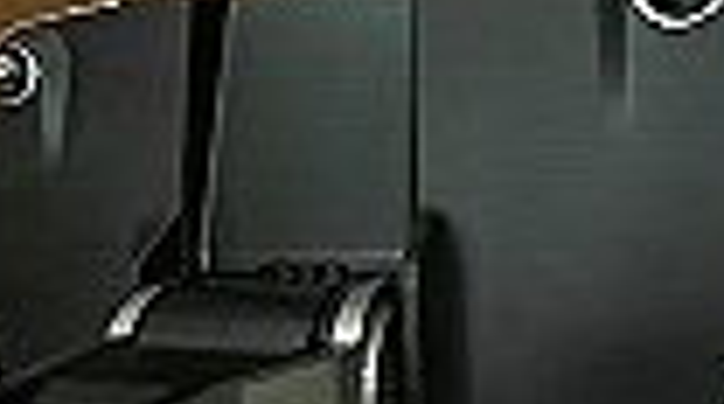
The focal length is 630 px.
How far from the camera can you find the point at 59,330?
1.731ft

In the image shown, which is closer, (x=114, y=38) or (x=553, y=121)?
(x=553, y=121)

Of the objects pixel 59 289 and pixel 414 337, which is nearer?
pixel 414 337

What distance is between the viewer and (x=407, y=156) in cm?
46.7

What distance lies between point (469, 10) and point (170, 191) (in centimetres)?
26.9

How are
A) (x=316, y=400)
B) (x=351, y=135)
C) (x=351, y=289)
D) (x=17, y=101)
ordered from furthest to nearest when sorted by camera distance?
1. (x=17, y=101)
2. (x=351, y=135)
3. (x=351, y=289)
4. (x=316, y=400)

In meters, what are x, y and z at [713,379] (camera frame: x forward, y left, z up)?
(0.356, -0.203, -0.103)

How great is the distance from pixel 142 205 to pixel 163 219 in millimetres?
24

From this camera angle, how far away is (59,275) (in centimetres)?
53.5

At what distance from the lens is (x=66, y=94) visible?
553 mm

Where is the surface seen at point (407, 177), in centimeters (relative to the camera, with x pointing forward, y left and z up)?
(46.4, -3.4, 1.8)

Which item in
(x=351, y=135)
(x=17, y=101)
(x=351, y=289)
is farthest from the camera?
(x=17, y=101)

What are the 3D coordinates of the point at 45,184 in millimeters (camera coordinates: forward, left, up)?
(552, 270, 15)

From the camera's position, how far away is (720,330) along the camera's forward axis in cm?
35.8

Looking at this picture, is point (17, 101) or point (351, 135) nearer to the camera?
point (351, 135)

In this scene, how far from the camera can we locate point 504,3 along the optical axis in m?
0.426

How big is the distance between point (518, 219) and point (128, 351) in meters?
0.244

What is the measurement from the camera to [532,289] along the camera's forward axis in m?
0.392

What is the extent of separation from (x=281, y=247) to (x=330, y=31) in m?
0.180

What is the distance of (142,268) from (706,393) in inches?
15.70

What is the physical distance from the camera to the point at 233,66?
531 mm

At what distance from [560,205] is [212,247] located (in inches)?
10.64

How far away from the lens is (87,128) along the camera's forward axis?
1.783 feet
